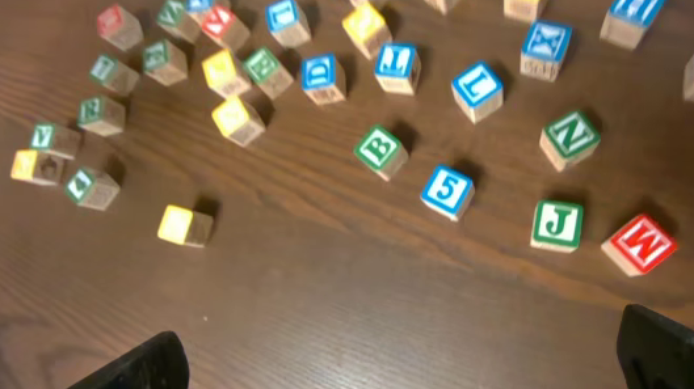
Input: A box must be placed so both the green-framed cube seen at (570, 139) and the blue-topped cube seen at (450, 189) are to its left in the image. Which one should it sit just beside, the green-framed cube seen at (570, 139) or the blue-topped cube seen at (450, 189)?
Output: the green-framed cube
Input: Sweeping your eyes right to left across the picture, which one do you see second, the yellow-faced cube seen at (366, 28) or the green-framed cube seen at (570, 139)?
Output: the yellow-faced cube
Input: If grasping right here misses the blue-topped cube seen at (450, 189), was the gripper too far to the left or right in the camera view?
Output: left
